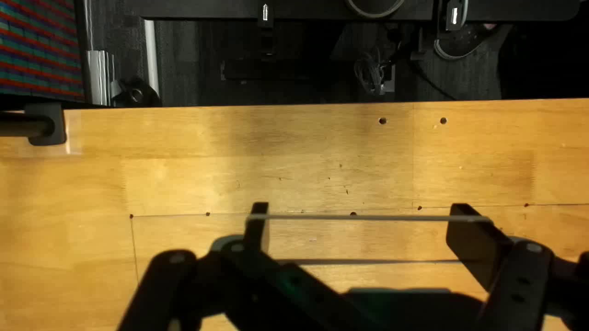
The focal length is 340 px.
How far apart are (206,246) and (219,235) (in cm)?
2.4

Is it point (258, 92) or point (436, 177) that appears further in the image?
point (258, 92)

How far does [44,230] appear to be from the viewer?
465 millimetres

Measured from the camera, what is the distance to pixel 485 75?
123.0cm

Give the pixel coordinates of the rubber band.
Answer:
[358, 218]

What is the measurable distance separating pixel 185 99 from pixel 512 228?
110.0 cm

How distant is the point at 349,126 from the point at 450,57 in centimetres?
94.7

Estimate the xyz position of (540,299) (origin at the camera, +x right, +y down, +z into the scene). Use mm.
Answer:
(59, 32, 82)

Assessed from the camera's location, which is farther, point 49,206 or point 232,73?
point 232,73

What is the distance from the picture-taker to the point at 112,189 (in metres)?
0.458

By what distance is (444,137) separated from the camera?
1.476 ft

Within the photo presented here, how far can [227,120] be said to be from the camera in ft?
1.471

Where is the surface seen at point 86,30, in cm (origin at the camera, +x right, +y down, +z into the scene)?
(-73.7, -48.0, 118.4)

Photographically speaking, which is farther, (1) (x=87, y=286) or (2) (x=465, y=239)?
(1) (x=87, y=286)

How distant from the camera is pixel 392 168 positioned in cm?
45.4

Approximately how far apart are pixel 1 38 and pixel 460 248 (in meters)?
1.120

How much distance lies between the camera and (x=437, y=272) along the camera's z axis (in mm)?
465

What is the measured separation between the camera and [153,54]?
1223mm
